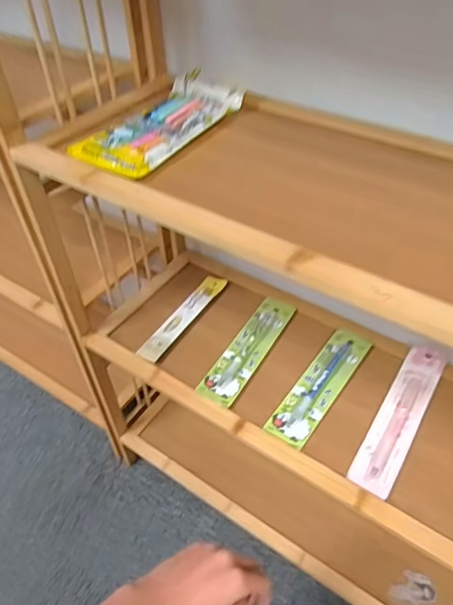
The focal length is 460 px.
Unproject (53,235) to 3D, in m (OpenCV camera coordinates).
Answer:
(-0.191, -0.074, 0.505)

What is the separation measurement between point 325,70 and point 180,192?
0.912 ft

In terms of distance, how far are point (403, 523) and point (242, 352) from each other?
0.256m

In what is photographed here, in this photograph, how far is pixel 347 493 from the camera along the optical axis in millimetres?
472

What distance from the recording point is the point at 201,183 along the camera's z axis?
387mm

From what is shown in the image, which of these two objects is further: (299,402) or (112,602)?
(299,402)

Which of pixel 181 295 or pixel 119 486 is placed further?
pixel 119 486

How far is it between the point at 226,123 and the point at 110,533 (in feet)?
2.325

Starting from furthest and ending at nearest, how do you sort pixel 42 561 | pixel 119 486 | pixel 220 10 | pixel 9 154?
1. pixel 119 486
2. pixel 42 561
3. pixel 220 10
4. pixel 9 154

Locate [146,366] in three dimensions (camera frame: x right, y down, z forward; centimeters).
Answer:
(-10.1, 8.1, 57.9)

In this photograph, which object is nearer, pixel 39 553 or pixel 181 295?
pixel 181 295

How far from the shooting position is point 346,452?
506 mm

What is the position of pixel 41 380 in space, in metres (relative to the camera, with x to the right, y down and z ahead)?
(-0.361, 0.152, 0.895)

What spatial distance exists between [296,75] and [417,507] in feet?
1.572

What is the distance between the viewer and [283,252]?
31.5 centimetres

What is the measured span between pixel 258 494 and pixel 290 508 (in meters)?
0.055

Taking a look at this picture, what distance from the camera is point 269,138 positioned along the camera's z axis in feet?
1.436

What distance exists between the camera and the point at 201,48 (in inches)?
20.41

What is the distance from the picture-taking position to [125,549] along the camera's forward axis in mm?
790

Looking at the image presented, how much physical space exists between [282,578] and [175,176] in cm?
68.1

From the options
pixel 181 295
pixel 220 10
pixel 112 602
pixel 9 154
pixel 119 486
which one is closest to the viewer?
pixel 112 602

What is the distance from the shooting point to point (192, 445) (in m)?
0.777

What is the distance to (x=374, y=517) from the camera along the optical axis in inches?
17.79
